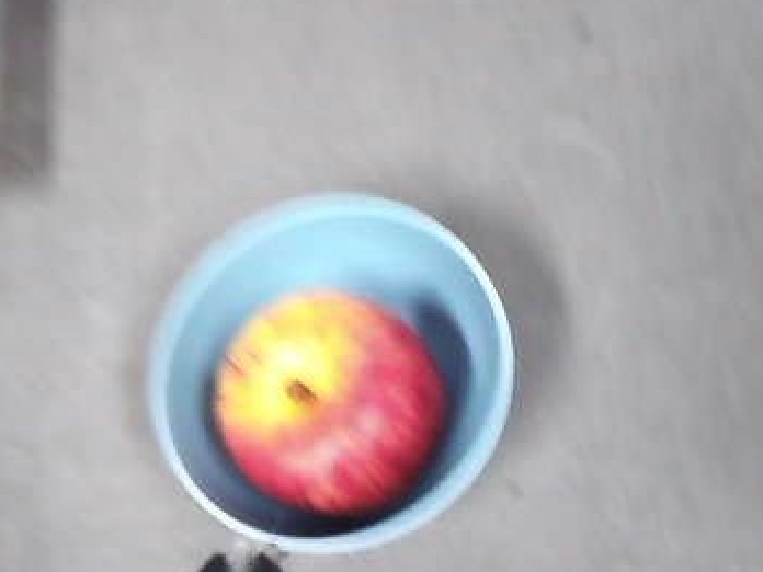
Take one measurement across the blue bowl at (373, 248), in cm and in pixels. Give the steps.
True size ≈ 12.0 cm
Edge pixels: (202, 504), (461, 245)
Apparent size = √((461 − 202)² + (504 − 245)²) = 366 px
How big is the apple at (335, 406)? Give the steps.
True size ≈ 7.5 cm
Edge pixels: (226, 352), (430, 454)
Apparent size = √((430 − 226)² + (454 − 352)²) = 228 px
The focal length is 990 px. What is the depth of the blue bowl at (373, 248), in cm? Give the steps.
Distance = focal length × true size / apparent size = 990 × 12.0 / 366 = 32.5 cm
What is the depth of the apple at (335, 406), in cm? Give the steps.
Distance = focal length × true size / apparent size = 990 × 7.5 / 228 = 32.6 cm
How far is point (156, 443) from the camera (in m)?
0.397
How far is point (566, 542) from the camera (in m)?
0.338
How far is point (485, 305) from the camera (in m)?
0.319
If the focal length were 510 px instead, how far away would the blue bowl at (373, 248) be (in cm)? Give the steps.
Distance = focal length × true size / apparent size = 510 × 12.0 / 366 = 16.7 cm
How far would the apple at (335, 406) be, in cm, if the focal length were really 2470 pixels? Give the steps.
Distance = focal length × true size / apparent size = 2470 × 7.5 / 228 = 81.2 cm
